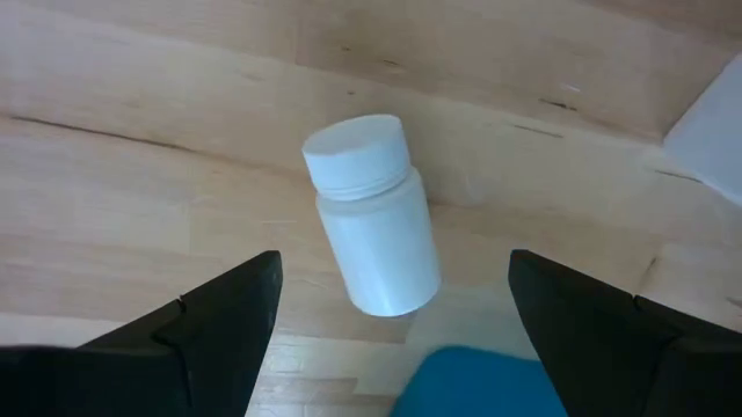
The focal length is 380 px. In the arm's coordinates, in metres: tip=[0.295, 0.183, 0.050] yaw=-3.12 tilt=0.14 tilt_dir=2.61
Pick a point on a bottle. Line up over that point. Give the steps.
Bottle: pixel (372, 204)
Where the gripper would land: (391, 232)
Error right in the picture ≈ -0.006 m
Error up in the picture ≈ 0.010 m
Picture right, in the arm's axes = (cos(yaw), sin(yaw)) = (cos(-3.12), sin(-3.12)) = (-1.000, -0.022)
Picture up, in the arm's axes = (-sin(yaw), cos(yaw)) = (0.022, -1.000)
Move = error right × picture right + error up × picture up = -0.006 × (-1.000, -0.022) + 0.010 × (0.022, -1.000) = (0.006, -0.010) m
New position = tip + move = (0.295, 0.183) + (0.006, -0.010) = (0.301, 0.173) m
Distance to move = √(0.006² + (-0.010)²) = 0.012 m
Lined up before the move (within 0.02 m)? 0.012 < 0.02, so yes
